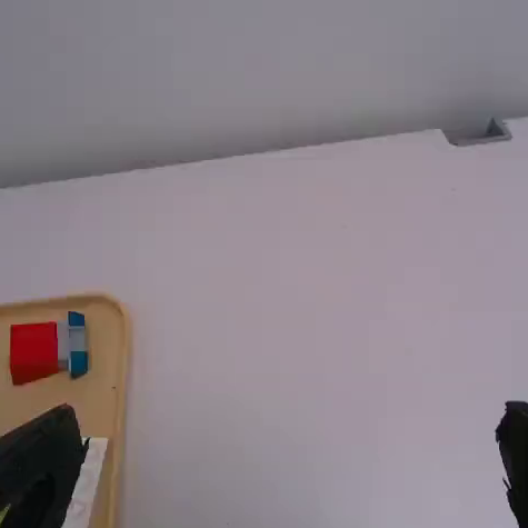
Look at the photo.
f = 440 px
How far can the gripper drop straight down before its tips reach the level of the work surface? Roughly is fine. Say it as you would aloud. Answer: two hundred millimetres
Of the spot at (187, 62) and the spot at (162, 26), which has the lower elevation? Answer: the spot at (187, 62)
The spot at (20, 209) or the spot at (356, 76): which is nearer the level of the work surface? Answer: the spot at (20, 209)
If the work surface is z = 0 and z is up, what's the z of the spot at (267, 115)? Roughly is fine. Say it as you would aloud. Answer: twenty-five millimetres
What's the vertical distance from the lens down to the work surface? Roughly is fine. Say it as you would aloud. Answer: two hundred ninety-eight millimetres
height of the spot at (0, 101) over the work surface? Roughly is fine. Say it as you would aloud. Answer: seventy-six millimetres
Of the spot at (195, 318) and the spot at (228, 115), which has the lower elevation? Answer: the spot at (195, 318)
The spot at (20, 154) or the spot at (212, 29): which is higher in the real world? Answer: the spot at (212, 29)
